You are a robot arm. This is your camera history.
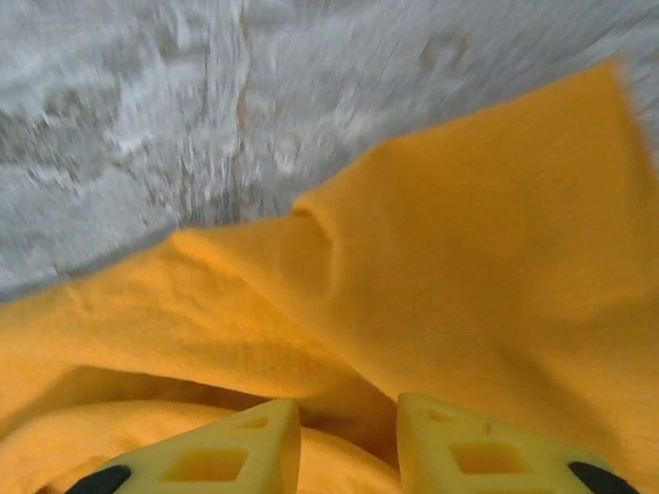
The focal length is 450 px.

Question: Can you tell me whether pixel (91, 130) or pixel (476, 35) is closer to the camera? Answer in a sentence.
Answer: Of pixel (91, 130) and pixel (476, 35), the shallower in depth is pixel (476, 35).

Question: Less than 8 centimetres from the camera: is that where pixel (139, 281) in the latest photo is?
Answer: No.

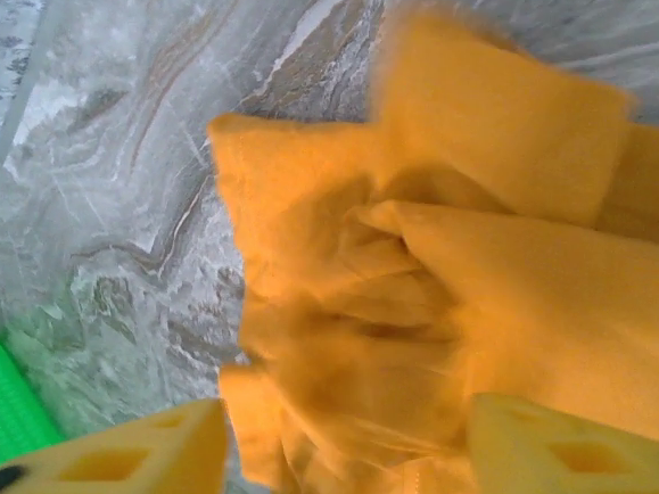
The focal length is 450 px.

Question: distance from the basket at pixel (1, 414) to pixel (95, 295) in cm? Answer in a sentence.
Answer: Measured in 3D, the distance from the basket at pixel (1, 414) to pixel (95, 295) is 19.4 centimetres.

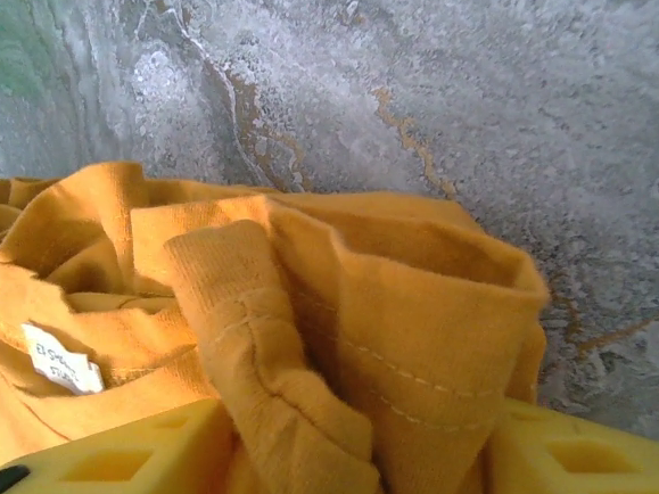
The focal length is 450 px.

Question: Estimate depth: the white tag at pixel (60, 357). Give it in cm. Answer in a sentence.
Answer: The estimated depth of the white tag at pixel (60, 357) from the camera is 12.6 centimetres.

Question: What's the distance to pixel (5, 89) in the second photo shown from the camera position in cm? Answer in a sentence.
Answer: Seen from the camera, pixel (5, 89) in the second photo shown lies at a depth of 29.2 centimetres.

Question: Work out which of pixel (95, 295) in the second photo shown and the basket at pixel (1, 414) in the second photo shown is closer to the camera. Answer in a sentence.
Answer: Of pixel (95, 295) in the second photo shown and the basket at pixel (1, 414) in the second photo shown, nearest the camera position is pixel (95, 295) in the second photo shown.

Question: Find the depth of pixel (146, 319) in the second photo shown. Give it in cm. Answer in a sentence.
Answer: Pixel (146, 319) in the second photo shown appears at a camera distance of 28.3 centimetres.

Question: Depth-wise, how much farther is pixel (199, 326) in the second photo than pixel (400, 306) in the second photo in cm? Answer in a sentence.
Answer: The extra depth of pixel (199, 326) in the second photo over pixel (400, 306) in the second photo is 10.8 centimetres.

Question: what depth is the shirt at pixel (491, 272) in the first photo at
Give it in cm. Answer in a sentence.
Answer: The camera depth at the shirt at pixel (491, 272) in the first photo is 12.3 centimetres.

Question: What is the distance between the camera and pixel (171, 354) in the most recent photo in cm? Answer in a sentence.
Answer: Pixel (171, 354) in the most recent photo is at a depth of 10.8 centimetres.

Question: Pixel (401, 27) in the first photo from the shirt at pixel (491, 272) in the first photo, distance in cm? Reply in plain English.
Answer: Straight-line distance, pixel (401, 27) in the first photo to the shirt at pixel (491, 272) in the first photo: 8.2 centimetres.

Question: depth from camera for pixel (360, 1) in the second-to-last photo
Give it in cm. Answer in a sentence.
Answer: The distance from the camera to pixel (360, 1) in the second-to-last photo comes out to 14.7 centimetres.

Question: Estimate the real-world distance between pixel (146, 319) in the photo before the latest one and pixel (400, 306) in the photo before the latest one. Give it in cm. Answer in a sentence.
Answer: Measured in 3D, the distance from pixel (146, 319) in the photo before the latest one to pixel (400, 306) in the photo before the latest one is 19.7 centimetres.

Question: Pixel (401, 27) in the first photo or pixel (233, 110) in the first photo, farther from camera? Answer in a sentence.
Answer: Of the two, pixel (401, 27) in the first photo and pixel (233, 110) in the first photo, the farther is pixel (233, 110) in the first photo.

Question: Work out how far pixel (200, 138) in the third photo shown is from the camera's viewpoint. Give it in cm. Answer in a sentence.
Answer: By my estimate, pixel (200, 138) in the third photo shown is 15.1 centimetres from the camera.

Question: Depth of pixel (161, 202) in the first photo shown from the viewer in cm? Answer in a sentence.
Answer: From where the picture was taken, pixel (161, 202) in the first photo shown is about 18.6 centimetres away.

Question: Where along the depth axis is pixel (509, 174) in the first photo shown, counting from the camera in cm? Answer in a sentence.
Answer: By my estimate, pixel (509, 174) in the first photo shown is 12.1 centimetres from the camera.

